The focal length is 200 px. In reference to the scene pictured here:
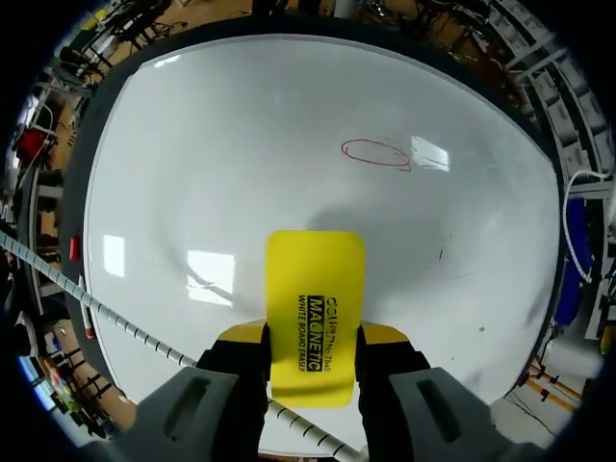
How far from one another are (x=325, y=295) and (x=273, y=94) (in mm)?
179

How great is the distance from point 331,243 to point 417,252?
11.6 centimetres

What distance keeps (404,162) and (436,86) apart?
0.134 meters

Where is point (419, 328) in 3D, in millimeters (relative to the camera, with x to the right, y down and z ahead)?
(107, 94, 170)

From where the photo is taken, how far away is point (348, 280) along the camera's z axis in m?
0.089

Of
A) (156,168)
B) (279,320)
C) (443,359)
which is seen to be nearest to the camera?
(279,320)

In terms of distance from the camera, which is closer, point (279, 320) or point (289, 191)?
point (279, 320)

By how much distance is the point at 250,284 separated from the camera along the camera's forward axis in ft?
0.527

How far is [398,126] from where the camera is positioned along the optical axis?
0.163 m

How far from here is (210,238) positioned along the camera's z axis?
15.8cm

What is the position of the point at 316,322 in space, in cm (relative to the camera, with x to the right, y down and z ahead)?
(0.1, 4.0, 8.7)

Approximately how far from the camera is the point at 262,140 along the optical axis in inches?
6.21

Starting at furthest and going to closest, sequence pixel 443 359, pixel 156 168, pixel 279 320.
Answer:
pixel 443 359, pixel 156 168, pixel 279 320

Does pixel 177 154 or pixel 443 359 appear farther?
pixel 443 359

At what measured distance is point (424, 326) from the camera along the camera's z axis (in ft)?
0.558

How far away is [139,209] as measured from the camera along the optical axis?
15.2cm

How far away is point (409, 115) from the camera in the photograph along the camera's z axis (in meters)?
0.163

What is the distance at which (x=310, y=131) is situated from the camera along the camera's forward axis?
159 mm

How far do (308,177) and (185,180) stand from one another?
11.4 centimetres

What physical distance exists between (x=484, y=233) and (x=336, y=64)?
24.9cm

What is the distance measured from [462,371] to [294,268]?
0.963ft

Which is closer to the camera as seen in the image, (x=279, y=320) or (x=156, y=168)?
(x=279, y=320)

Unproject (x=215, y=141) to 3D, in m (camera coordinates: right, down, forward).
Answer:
(-0.089, -0.085, 0.155)
